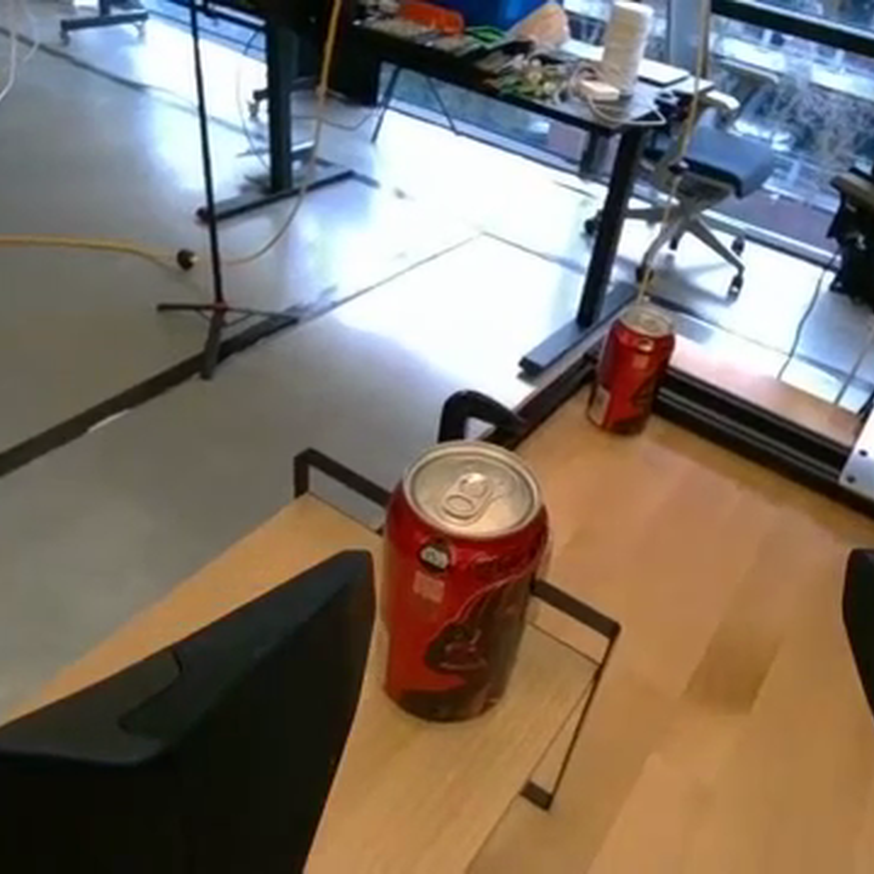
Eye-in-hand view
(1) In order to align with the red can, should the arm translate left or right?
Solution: Left.
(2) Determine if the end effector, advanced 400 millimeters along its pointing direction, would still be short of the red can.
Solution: Nope.
